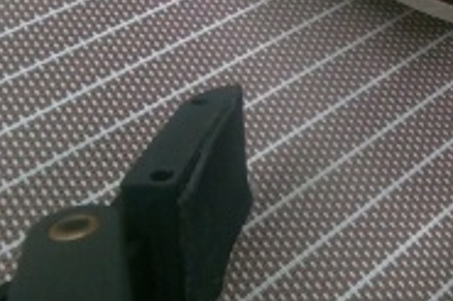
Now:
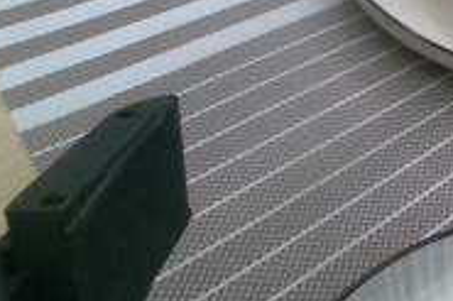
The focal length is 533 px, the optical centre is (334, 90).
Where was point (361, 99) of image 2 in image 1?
[271, 52]
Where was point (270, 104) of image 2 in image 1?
[125, 64]
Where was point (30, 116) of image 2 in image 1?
out of view
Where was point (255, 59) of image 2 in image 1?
out of view
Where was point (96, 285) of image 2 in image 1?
on the gripper
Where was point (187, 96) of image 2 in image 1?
out of view
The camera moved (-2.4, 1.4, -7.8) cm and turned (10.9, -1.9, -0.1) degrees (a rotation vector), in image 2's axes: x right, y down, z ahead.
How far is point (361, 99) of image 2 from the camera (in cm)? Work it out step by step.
Same point in image 1: (271, 52)
Lens distortion: small
With the camera's turn undone = (271, 52) rotated by (-10.9, 1.9, 0.1) degrees = (289, 154)
Parallax in x = 289 - 361 = -72 px
Pixels from centre = 289 - 334 = -45 px
Depth = (focal length * move right - pixels from centre * move ahead) / parallax = (533 * (-2.4) - (-45) * (-7.8)) / (-72) = (-1279.2 - 351) / (-72) = -1630.2 / (-72) = 22.6 cm
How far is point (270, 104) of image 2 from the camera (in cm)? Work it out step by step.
Same point in image 1: (125, 64)
Lens distortion: small
With the camera's turn undone = (125, 64) rotated by (-10.9, 1.9, 0.1) degrees = (143, 165)
Parallax in x = 143 - 270 = -127 px
Pixels from centre = 143 - 334 = -191 px
Depth = (focal length * move right - pixels from centre * move ahead) / parallax = (533 * (-2.4) - (-191) * (-7.8)) / (-127) = (-1279.2 - 1489.8) / (-127) = -2769 / (-127) = 21.8 cm
